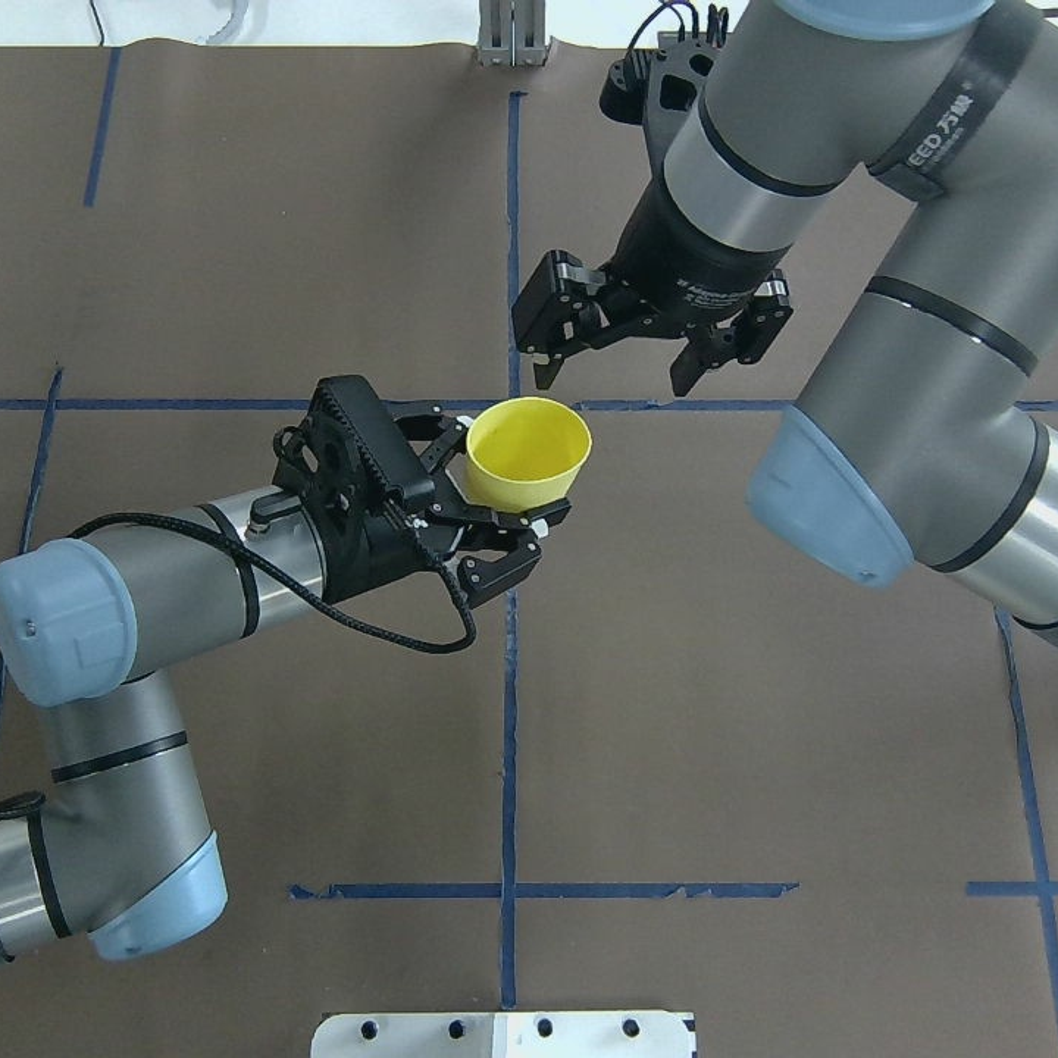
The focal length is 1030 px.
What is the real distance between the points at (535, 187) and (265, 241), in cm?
25.9
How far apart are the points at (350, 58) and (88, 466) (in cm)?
48.9
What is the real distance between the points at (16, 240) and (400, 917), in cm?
70.1
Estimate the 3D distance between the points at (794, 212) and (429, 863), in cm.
53.3
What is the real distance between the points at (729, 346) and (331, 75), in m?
0.629
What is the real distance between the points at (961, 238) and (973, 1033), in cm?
59.3
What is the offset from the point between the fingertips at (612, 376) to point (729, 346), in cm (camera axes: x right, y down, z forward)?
6.7, -1.4, -3.0
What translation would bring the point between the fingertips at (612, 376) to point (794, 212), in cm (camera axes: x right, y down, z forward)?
6.6, -4.4, -18.8
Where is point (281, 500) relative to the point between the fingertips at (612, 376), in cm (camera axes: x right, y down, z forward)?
-17.9, 8.0, -10.7
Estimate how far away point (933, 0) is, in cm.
35.1
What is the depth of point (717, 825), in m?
0.775
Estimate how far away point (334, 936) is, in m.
0.743
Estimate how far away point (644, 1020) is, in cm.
71.3
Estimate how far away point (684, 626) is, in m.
0.827
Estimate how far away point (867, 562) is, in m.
0.402
